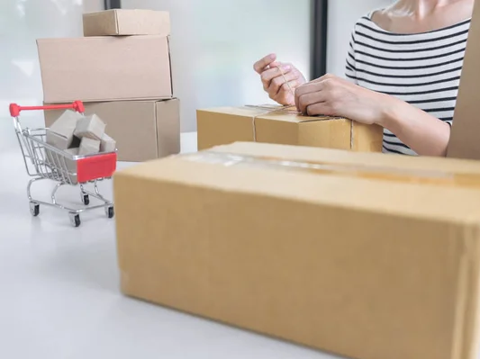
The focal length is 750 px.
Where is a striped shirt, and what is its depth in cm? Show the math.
Position in the image: (409, 69)
Edges: (349, 51), (457, 82)
Apparent size = sqrt((457 - 349)^2 + (82 - 51)^2) = 112 px
True size: about 24.0 cm
Distance = focal length * true size / apparent size = 750 * 24.0 / 112 = 160.7 cm
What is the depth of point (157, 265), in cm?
93.1
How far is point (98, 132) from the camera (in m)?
1.294
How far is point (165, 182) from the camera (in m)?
0.900
